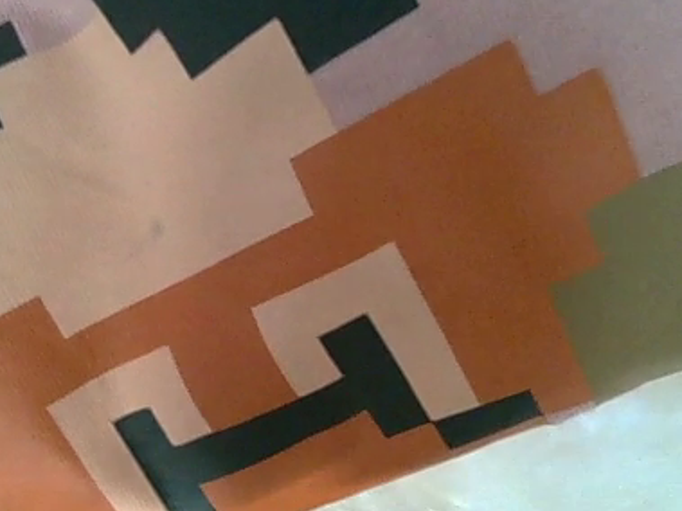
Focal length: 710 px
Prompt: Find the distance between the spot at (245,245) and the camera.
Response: 8.7 centimetres

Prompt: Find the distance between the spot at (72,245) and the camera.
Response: 8.9 centimetres

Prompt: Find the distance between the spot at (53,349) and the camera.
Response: 9.2 centimetres

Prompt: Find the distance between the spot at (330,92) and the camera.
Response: 8.1 centimetres

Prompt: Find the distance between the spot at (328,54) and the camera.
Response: 8.0 centimetres

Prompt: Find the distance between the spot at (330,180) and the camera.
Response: 8.3 centimetres

